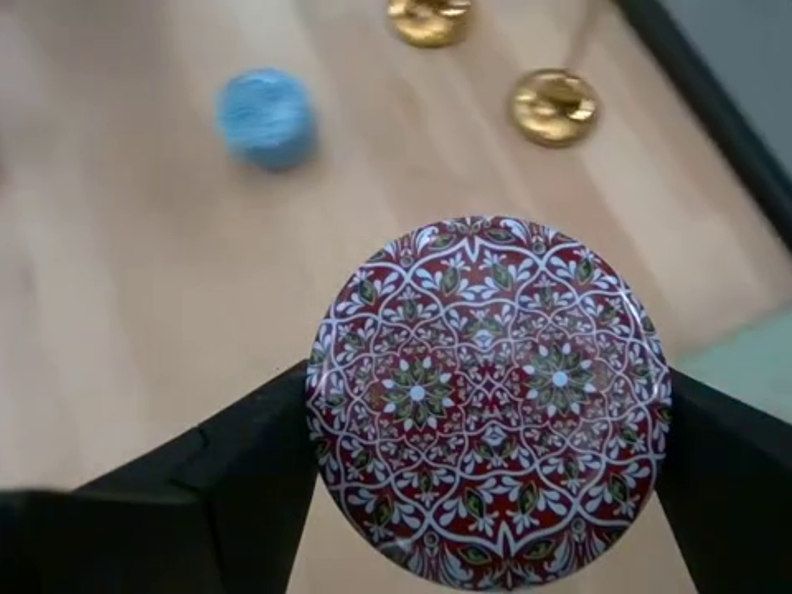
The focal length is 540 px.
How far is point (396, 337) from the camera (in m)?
0.088
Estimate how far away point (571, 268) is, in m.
0.089
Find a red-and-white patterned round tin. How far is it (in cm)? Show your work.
Pixel: (490, 386)
Edge pixels: (307, 403), (669, 403)
Size in the image = 669 − 307 = 362 px
Physical size ≈ 5.9 cm
Distance from the camera = focal length × physical size ÷ size in the image = 540 × 5.9 ÷ 362 = 8.8 cm
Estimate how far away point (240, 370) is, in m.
0.335
